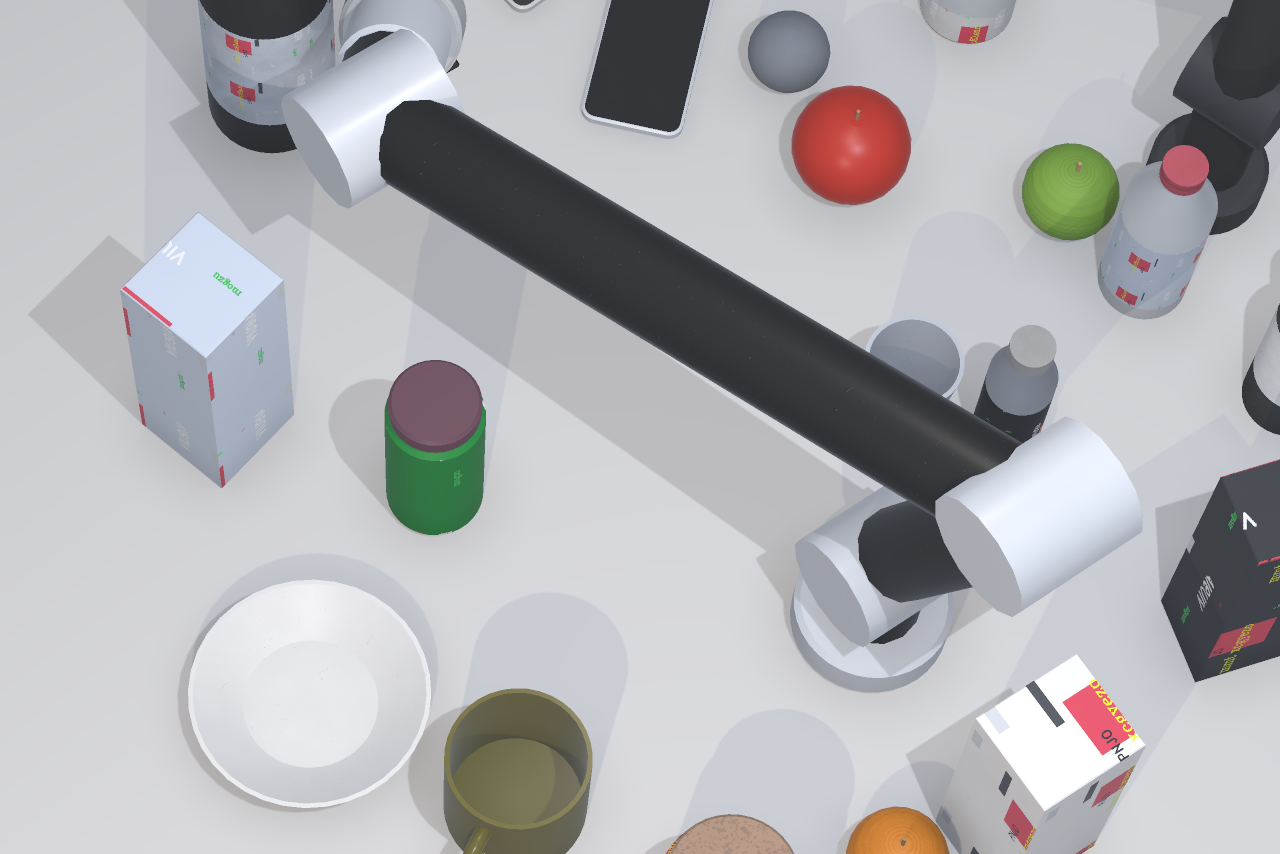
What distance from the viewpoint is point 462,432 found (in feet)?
7.74

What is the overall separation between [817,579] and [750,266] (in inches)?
11.33

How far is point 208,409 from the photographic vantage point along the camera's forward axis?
238.4 centimetres

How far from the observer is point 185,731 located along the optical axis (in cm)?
242.5

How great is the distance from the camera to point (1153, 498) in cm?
252.6

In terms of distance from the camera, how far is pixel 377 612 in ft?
8.01

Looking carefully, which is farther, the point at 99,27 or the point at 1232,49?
the point at 99,27

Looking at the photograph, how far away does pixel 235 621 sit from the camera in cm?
243.4

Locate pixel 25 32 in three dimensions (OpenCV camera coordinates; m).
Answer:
(-0.424, -0.272, 2.626)

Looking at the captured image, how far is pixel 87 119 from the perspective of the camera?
2601 mm

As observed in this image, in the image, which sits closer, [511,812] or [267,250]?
[511,812]

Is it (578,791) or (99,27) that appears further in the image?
(99,27)

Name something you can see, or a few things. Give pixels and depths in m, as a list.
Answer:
- ball [788, 51]: 2.590 m

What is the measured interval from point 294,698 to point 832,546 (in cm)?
36.5

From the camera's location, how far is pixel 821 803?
7.964ft

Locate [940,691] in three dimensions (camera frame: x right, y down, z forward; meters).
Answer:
(0.194, 0.171, 2.463)

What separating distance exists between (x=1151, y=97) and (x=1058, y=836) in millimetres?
590

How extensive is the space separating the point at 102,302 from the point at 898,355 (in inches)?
20.96
